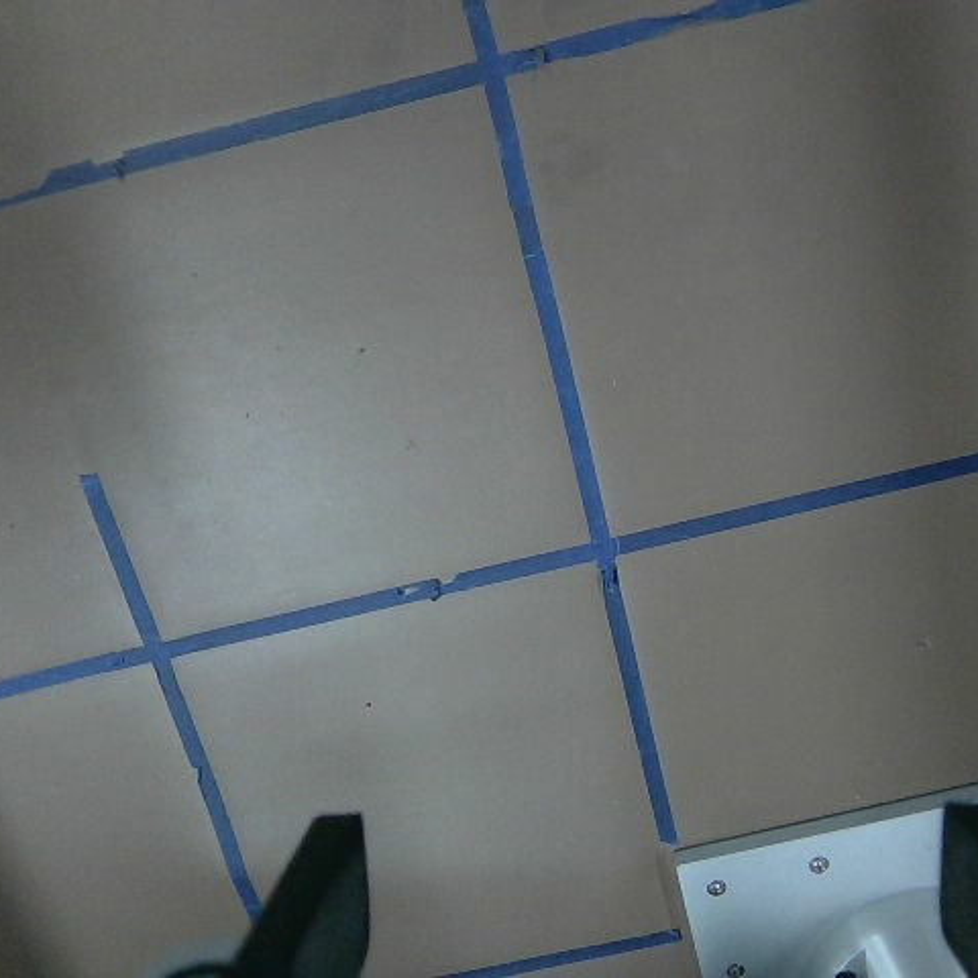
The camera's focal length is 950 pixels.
Query: I want to touch the white mounting plate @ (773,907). How should I move, in my own frame?
[a] right 10.1cm, down 22.7cm and forward 36.8cm [b] right 10.1cm, up 22.7cm and forward 36.8cm [c] left 10.1cm, down 22.7cm and forward 36.8cm [d] left 10.1cm, up 22.7cm and forward 36.8cm
Result: a
